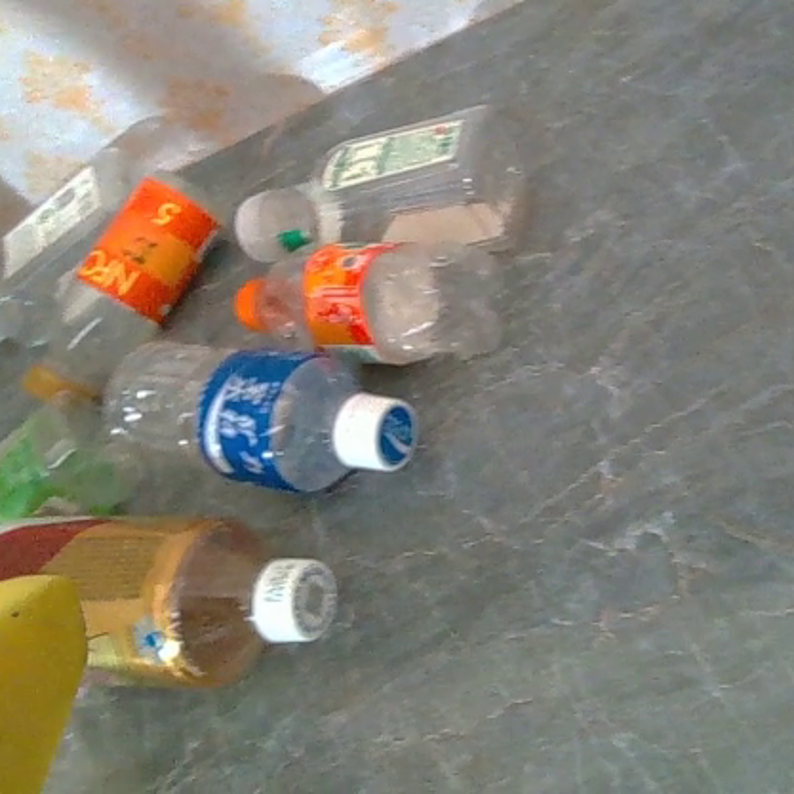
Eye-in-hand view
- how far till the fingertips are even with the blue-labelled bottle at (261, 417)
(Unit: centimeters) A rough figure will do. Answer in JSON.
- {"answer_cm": 19}
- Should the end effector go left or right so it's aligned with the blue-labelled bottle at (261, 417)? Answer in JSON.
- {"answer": "left"}
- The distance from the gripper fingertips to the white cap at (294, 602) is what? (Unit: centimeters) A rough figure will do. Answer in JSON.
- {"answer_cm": 20}
